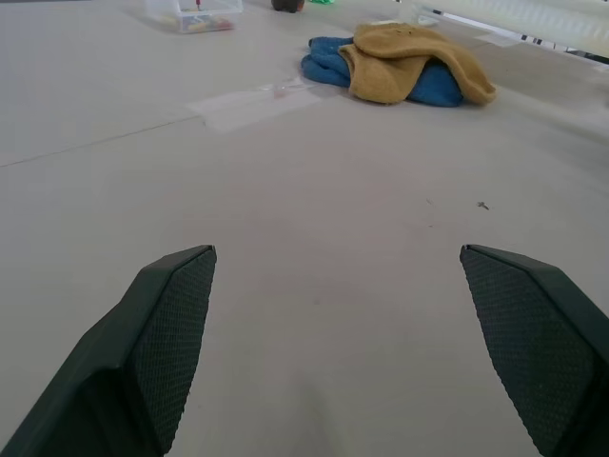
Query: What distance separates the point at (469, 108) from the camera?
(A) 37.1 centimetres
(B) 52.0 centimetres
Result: A
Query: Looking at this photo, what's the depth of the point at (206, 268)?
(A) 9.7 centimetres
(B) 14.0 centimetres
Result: A
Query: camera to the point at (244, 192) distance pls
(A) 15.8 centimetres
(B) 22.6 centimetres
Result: B
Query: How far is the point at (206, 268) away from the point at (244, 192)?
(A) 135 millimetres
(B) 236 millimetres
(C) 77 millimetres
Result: A
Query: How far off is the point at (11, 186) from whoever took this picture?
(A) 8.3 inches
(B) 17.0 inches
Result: A
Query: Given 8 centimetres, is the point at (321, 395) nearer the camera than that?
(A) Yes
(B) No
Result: B
